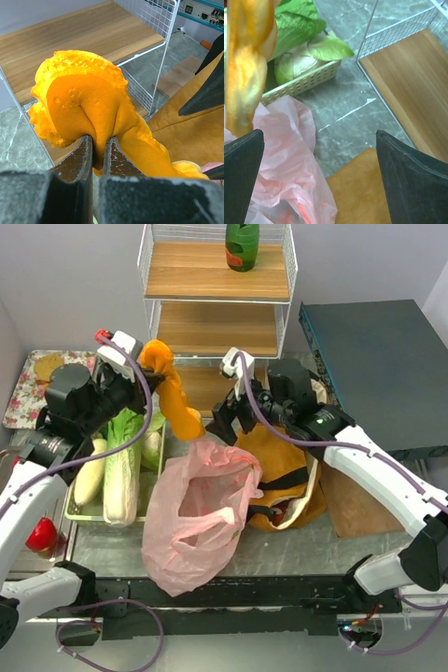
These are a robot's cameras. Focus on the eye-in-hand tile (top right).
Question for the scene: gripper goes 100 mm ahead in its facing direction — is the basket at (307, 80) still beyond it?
Yep.

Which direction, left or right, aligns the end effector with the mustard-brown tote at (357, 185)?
Right.

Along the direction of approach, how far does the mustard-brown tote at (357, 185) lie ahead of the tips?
47 mm.

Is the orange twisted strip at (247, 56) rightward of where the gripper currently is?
Nope.

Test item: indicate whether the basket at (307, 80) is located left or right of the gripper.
Left.

